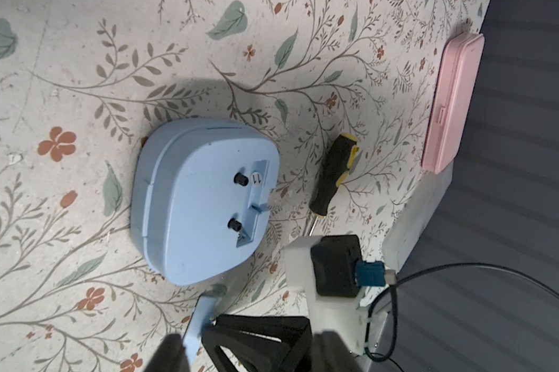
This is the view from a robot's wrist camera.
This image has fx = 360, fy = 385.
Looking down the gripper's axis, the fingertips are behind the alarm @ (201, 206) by 10.2 centimetres.
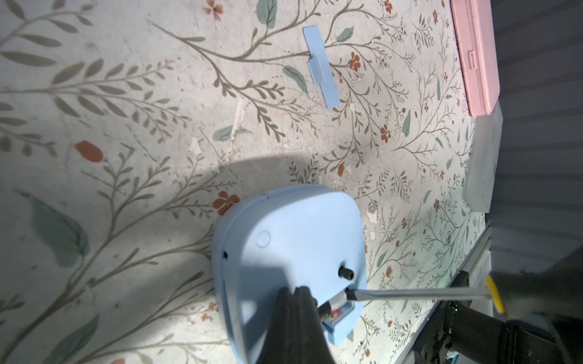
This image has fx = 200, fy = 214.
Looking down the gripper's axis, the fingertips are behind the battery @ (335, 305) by 1.0 centimetres.
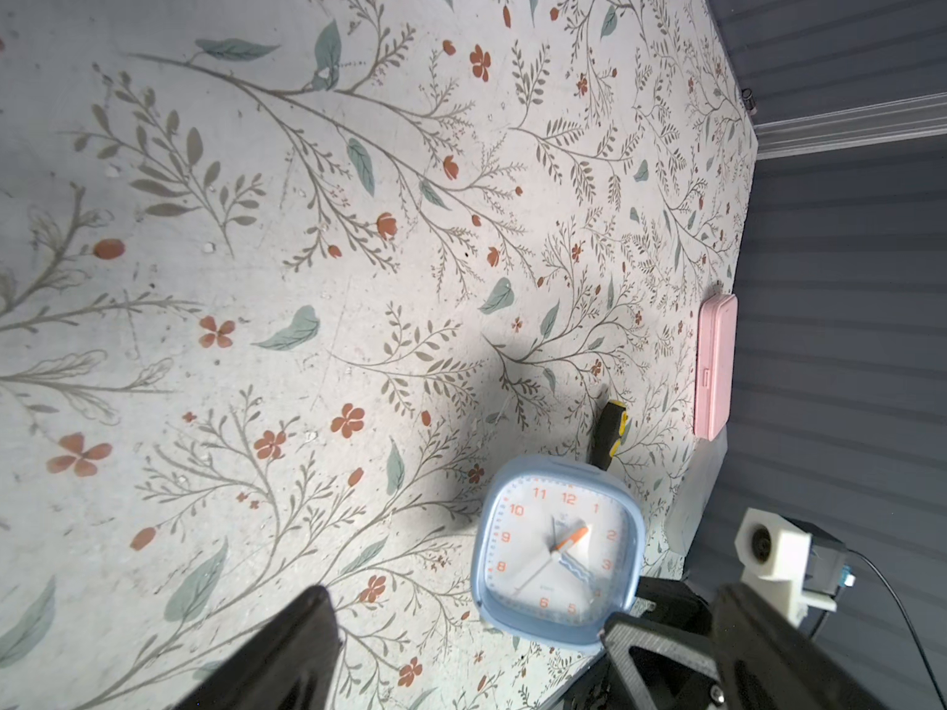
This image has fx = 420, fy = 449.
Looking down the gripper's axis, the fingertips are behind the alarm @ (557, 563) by 9.5 centimetres.
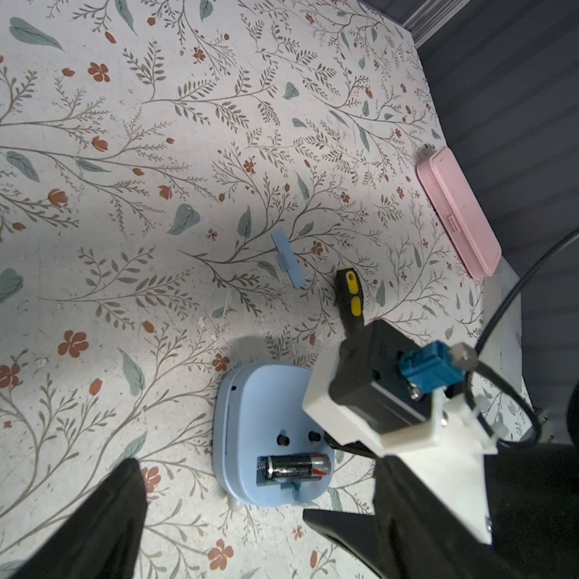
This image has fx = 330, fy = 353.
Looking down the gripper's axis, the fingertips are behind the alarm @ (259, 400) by 10.4 centimetres.
